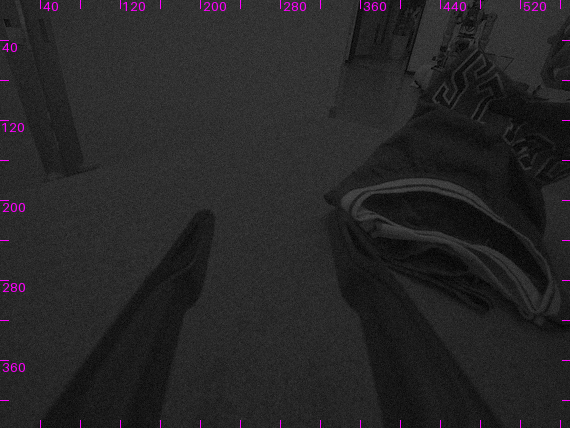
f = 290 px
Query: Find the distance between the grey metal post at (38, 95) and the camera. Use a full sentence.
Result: Relative to the camera, the grey metal post at (38, 95) sits at a depth of 45.3 centimeters.
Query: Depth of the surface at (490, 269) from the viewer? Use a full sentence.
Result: Along the camera's viewing axis, the surface at (490, 269) is 21.6 centimeters out.
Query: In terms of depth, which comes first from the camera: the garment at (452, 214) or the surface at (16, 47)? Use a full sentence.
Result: In the depth comparison of the garment at (452, 214) and the surface at (16, 47), the closer one is the garment at (452, 214).
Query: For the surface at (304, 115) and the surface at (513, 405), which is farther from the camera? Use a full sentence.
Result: Depth comparison of the surface at (304, 115) and the surface at (513, 405): the farther is the surface at (304, 115).
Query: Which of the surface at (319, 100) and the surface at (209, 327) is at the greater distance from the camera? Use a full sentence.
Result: Of the surface at (319, 100) and the surface at (209, 327), the one with the larger depth is the surface at (319, 100).
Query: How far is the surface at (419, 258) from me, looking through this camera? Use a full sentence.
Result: The surface at (419, 258) has a depth from the camera of 22.8 centimeters.
